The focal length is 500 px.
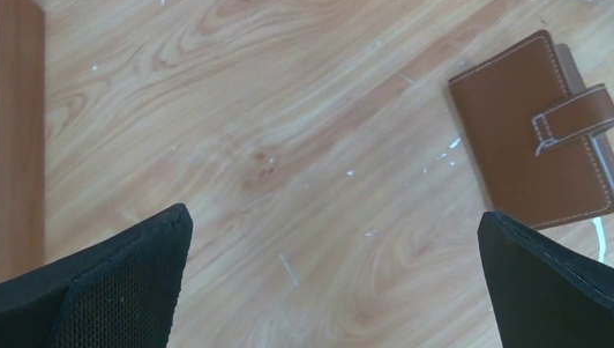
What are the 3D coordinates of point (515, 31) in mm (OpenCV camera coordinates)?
(141, -96, 323)

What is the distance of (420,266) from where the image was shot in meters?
0.309

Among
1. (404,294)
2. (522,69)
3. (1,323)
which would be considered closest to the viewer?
(1,323)

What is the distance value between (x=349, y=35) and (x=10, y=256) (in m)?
0.243

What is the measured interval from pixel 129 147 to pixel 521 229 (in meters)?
0.272

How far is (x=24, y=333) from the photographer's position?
0.074 meters

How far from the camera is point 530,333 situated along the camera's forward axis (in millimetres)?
107

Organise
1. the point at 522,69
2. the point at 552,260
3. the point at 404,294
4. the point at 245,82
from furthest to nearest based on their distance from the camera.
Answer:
the point at 245,82
the point at 404,294
the point at 522,69
the point at 552,260

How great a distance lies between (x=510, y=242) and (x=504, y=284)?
1.2 centimetres

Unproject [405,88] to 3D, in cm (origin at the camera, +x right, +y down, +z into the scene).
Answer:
(6.5, -5.6, 32.3)

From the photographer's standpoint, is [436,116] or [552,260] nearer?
[552,260]

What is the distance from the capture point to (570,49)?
32.0 cm

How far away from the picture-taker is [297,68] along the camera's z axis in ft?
1.081

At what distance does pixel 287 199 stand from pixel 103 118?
5.25 inches

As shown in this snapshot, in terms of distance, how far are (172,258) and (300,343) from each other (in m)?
0.191

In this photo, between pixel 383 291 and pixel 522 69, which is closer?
pixel 522 69

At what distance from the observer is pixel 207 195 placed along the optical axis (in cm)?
32.3

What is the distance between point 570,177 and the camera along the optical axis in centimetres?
26.3

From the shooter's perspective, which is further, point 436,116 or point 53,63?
point 53,63

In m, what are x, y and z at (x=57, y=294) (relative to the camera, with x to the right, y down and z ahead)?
(-0.041, 0.019, 0.084)

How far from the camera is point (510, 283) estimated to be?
118 mm

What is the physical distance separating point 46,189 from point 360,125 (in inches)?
8.11

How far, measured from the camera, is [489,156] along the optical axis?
0.984ft
